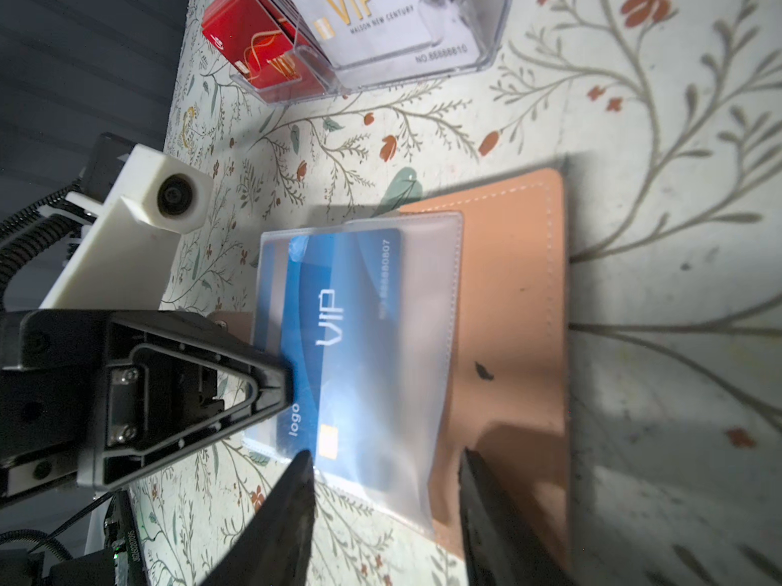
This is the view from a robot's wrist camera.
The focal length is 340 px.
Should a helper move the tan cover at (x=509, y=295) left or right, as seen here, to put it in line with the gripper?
left
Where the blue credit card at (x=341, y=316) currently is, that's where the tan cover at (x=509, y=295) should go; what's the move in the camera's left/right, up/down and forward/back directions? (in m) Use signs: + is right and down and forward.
(-0.052, 0.009, 0.032)
